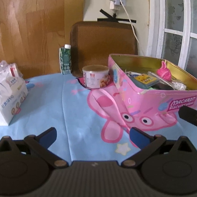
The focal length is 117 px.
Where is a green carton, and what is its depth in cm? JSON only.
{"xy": [65, 60], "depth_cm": 47.1}
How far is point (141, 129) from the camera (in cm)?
22.0
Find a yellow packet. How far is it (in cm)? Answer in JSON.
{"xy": [146, 79], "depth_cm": 32.6}
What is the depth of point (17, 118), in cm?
23.4
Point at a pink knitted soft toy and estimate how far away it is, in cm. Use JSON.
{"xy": [164, 72], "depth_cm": 35.5}
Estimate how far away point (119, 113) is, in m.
0.26
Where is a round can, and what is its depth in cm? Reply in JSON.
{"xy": [95, 76], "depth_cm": 33.9}
